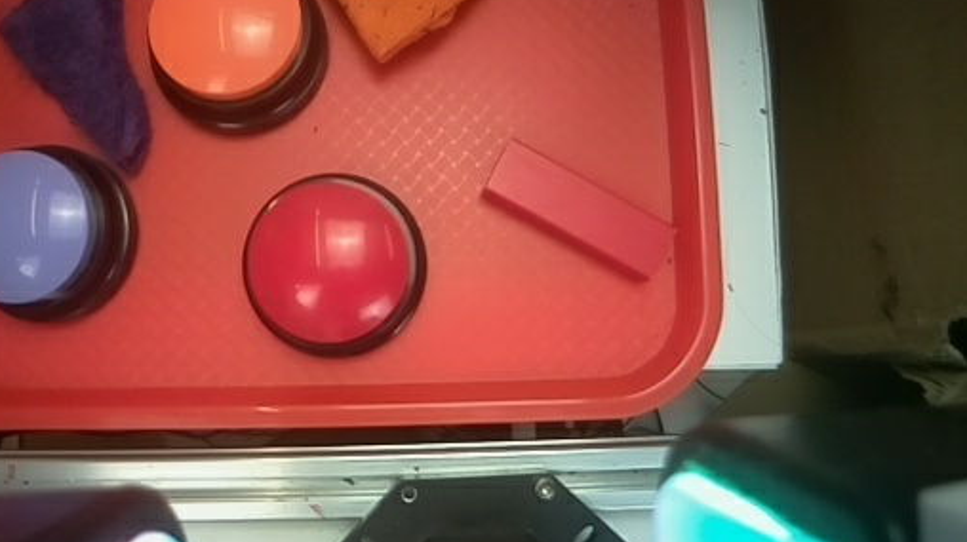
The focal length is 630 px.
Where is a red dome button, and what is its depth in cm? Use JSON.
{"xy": [332, 259], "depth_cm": 28.8}
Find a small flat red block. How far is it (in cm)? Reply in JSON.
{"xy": [577, 208], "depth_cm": 29.8}
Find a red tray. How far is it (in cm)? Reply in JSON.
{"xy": [613, 350], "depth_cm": 31.5}
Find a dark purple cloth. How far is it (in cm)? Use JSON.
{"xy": [80, 35], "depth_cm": 30.7}
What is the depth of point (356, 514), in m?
0.296
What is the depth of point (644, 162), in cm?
31.9
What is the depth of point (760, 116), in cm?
33.2
